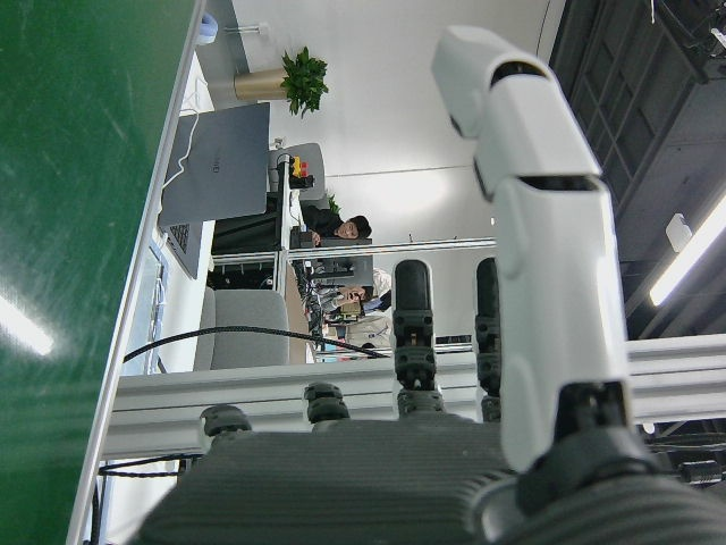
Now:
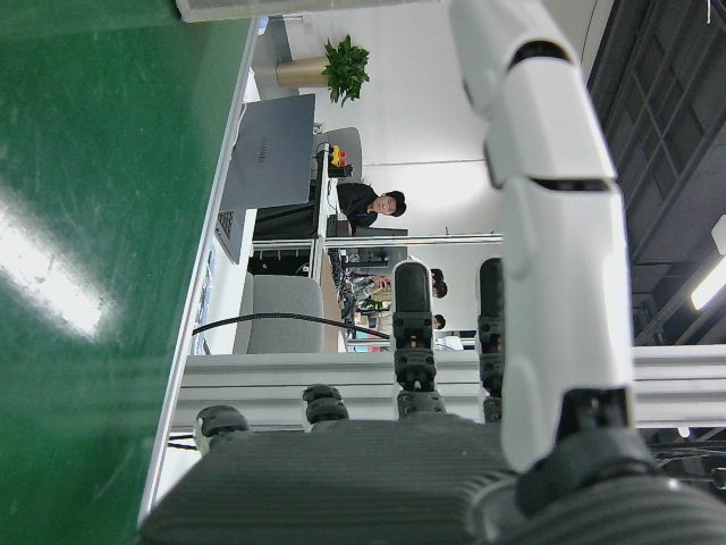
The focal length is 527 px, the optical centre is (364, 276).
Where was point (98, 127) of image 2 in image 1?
out of view
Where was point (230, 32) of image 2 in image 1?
[166, 30]
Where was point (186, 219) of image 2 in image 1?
[116, 227]
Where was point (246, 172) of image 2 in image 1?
[200, 183]
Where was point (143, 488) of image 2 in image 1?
[67, 527]
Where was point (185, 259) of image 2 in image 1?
[115, 270]
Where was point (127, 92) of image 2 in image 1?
[36, 86]
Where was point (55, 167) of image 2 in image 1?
out of view
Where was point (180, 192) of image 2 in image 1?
[108, 197]
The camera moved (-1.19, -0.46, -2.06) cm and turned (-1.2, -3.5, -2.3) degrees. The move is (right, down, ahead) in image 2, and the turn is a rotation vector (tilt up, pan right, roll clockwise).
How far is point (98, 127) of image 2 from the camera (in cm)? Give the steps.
In image 1: out of view, so can't triangulate
Estimated depth ≈ 24.5 cm
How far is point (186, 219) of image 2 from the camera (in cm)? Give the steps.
In image 1: (116, 227)
Lens distortion: small
Without the rotation = (116, 227) rotated by (1.2, 3.5, 2.3) degrees = (156, 208)
Shift in x = 156 − 186 = -30 px
Pixels from centre = 156 − 364 = -208 px
Depth = (focal length × move right − pixels from centre × move ahead) ÷ shift = (527 × (-1.19) − (-208) × (-2.06)) ÷ (-30) = (-627.13 − 428.48) ÷ (-30) = -1055.61 ÷ (-30) = 35.2 cm
